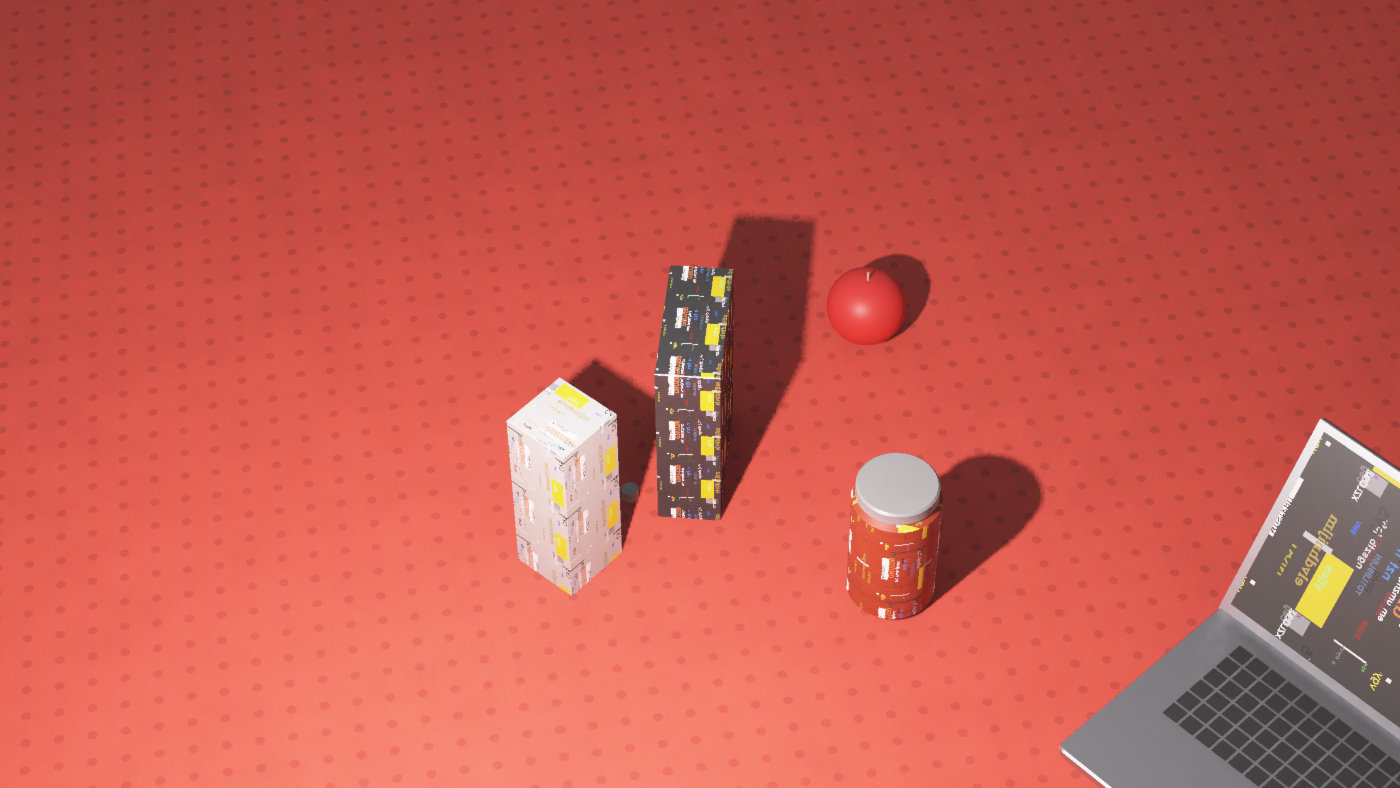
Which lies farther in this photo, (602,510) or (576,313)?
(576,313)

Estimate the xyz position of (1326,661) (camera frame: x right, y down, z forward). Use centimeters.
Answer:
(57.6, 24.6, 243.9)

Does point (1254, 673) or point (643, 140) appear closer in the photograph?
point (1254, 673)

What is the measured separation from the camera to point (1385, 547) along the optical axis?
7.835 feet

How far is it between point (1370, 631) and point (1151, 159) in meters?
0.726

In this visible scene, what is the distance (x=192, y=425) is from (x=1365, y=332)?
3.982 feet

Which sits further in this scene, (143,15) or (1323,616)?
(143,15)

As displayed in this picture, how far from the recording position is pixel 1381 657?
7.883 ft

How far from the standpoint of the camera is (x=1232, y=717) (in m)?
2.417

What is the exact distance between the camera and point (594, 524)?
249.3cm

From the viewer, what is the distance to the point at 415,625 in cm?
250.8

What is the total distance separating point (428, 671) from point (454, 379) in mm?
371

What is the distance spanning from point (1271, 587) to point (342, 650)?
0.870m

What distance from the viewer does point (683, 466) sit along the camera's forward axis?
8.328ft

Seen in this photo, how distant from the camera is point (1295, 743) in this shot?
7.866ft

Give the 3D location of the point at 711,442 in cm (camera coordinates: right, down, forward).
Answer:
(1.1, 4.6, 250.9)

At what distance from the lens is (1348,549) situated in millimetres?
2412
